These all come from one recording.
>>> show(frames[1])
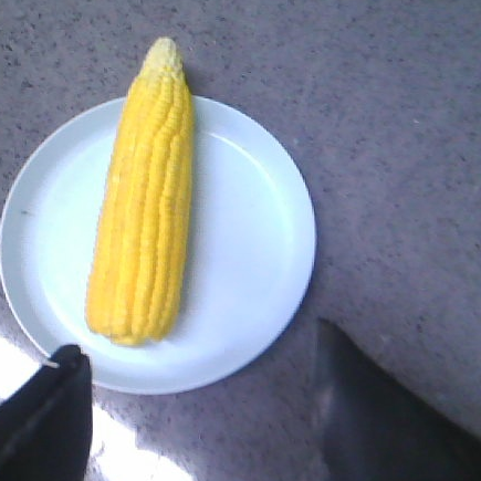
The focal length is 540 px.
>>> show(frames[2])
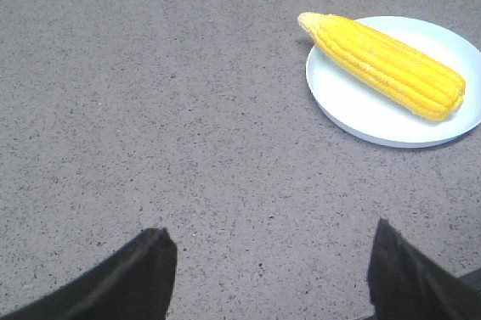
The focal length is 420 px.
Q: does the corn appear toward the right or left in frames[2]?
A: right
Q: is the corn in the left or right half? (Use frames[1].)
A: left
